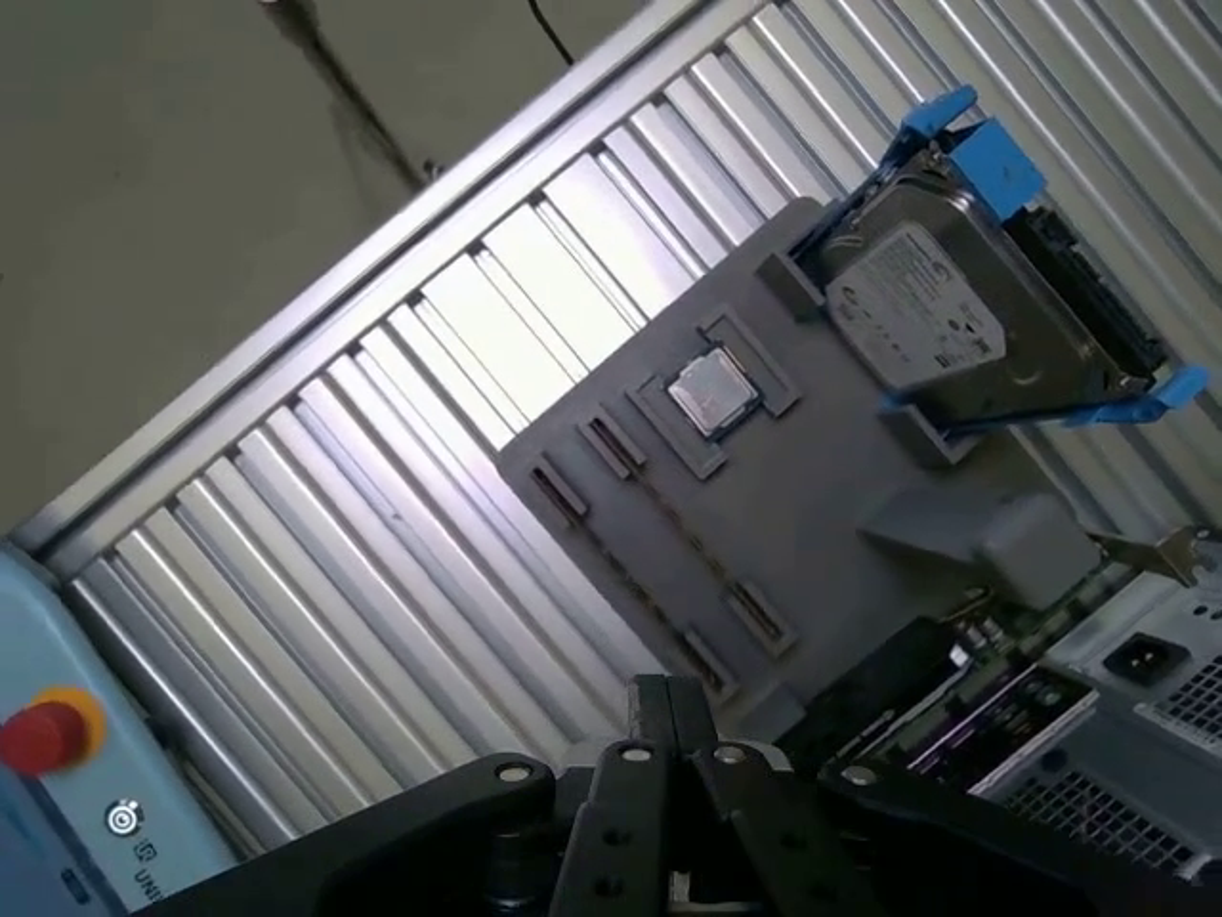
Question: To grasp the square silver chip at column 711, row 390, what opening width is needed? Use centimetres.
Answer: 3.4

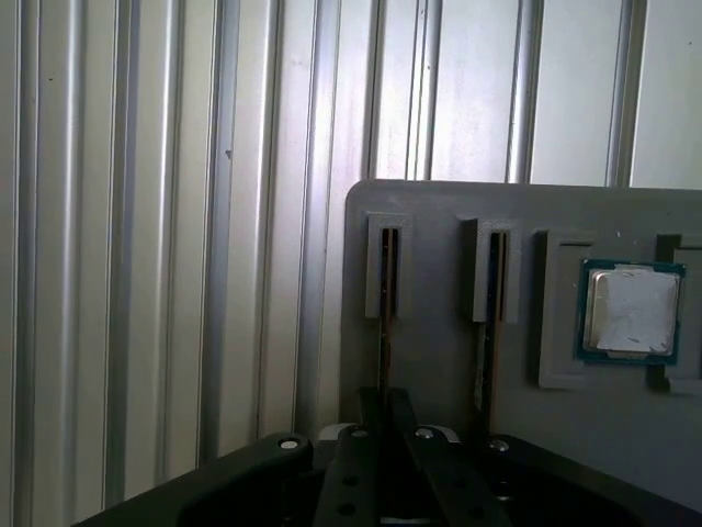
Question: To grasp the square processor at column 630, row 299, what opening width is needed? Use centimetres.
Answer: 3.4

